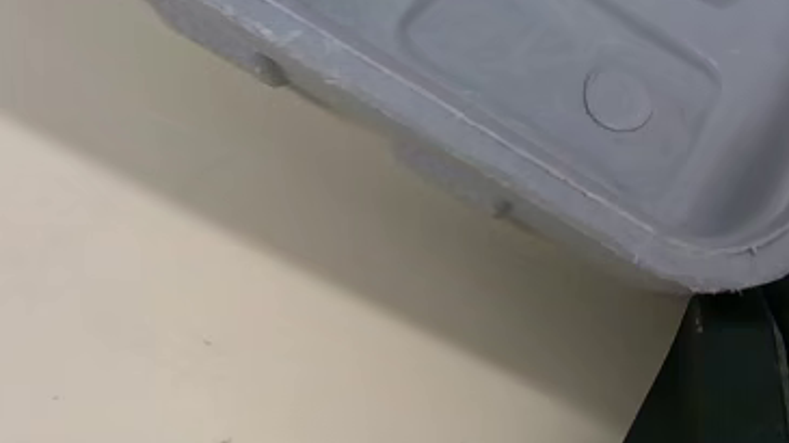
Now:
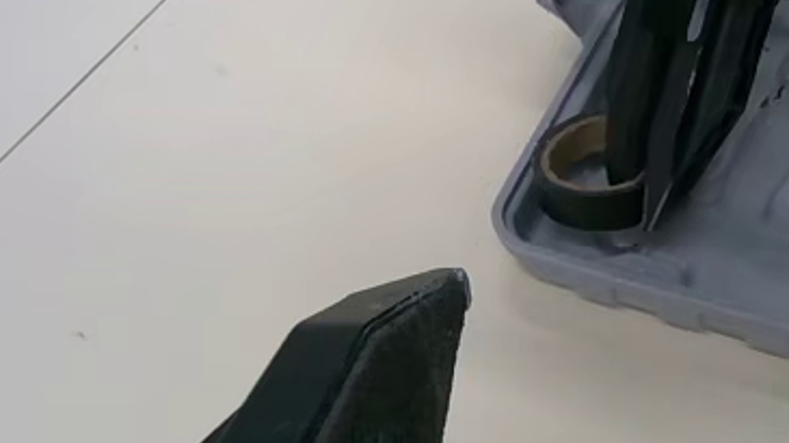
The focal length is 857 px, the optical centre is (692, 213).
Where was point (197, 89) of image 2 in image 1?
out of view
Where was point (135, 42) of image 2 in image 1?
out of view
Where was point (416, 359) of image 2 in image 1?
on the gripper
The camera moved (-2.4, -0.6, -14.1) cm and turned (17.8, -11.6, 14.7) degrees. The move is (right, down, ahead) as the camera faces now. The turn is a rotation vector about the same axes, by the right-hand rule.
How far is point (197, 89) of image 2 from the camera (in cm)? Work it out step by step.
Match in image 1: out of view, so can't triangulate
Depth: about 29.8 cm
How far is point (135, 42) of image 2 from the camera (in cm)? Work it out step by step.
Match in image 1: out of view, so can't triangulate
Depth: about 31.4 cm
